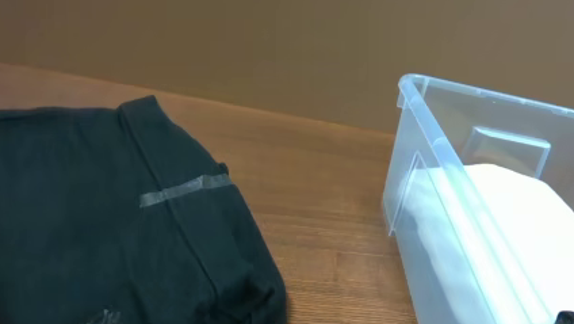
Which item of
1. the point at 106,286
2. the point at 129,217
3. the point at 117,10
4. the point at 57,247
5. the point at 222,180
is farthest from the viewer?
the point at 117,10

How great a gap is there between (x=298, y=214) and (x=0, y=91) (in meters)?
0.372

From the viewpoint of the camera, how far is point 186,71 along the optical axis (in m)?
0.600

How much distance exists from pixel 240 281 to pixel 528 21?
50.4 cm

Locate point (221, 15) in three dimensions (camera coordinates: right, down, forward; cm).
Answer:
(-7.9, -18.0, 56.1)

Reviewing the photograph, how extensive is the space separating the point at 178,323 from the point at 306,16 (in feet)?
1.365

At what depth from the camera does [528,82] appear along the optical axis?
1.914 feet

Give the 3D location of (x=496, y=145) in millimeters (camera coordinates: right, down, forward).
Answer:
(219, -17, 438)

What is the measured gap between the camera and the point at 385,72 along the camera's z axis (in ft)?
1.927

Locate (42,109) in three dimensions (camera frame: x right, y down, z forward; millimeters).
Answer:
(-202, -44, 395)

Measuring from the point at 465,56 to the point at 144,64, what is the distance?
1.384 feet

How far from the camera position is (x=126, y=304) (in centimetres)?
26.0

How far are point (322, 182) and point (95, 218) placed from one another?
24.0 centimetres

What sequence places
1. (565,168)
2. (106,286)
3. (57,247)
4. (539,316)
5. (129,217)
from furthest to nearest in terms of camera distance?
(565,168)
(129,217)
(57,247)
(106,286)
(539,316)

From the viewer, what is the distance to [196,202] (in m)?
0.328

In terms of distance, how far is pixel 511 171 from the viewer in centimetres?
44.1

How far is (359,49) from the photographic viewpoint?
0.573m

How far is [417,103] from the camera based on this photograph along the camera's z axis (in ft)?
1.170

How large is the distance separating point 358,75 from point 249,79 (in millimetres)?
145

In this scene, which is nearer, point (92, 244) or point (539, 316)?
point (539, 316)

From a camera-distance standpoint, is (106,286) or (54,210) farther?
(54,210)

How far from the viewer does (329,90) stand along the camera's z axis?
1.979 feet

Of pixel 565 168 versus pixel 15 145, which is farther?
pixel 565 168
